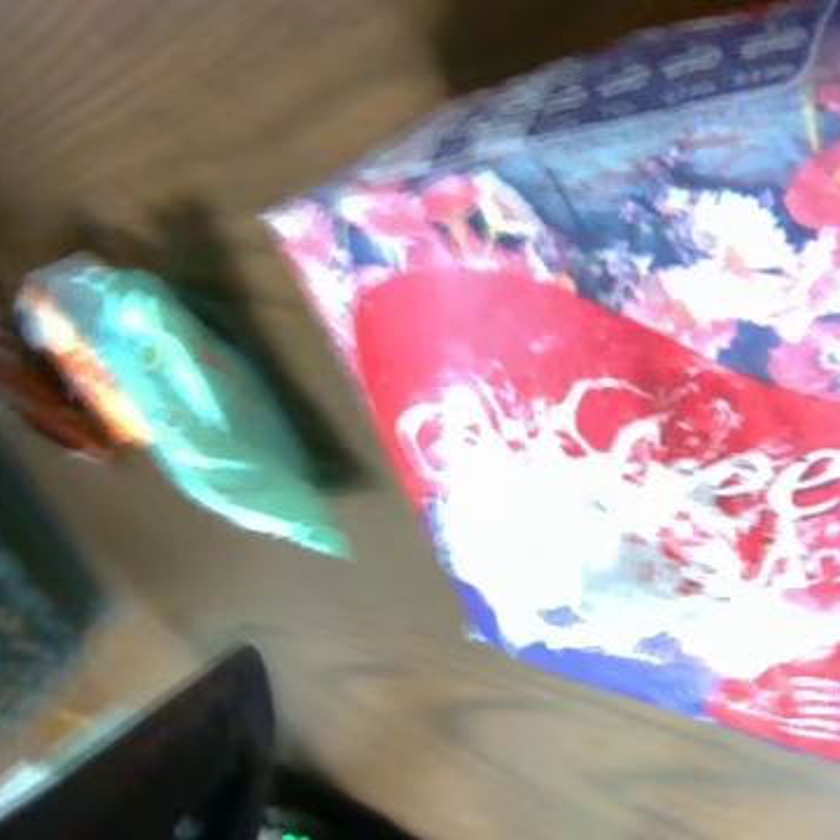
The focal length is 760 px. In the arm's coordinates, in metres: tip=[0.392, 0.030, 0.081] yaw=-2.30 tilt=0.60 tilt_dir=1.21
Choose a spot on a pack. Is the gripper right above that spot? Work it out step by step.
Pack: at (778, 444)
Where the gripper would land: (652, 535)
Error right in the picture ~ 0.015 m
Error up in the picture ~ 0.024 m
Picture right, in the arm's axes = (cos(yaw), sin(yaw)) = (cos(-2.30), sin(-2.30)) = (-0.666, -0.746)
Picture up, in the arm's axes = (-sin(yaw), cos(yaw)) = (0.746, -0.666)
Move = error right * picture right + error up * picture up = 0.015 * (-0.666, -0.746) + 0.024 * (0.746, -0.666) = (0.008, -0.027) m
New position = tip + move = (0.392, 0.030) + (0.008, -0.027) = (0.400, 0.003) m
Distance to move = sqrt(0.008**2 + (-0.027)**2) = 0.028 m
Lined up (within 0.02 m)? 0.028 >= 0.02, so no
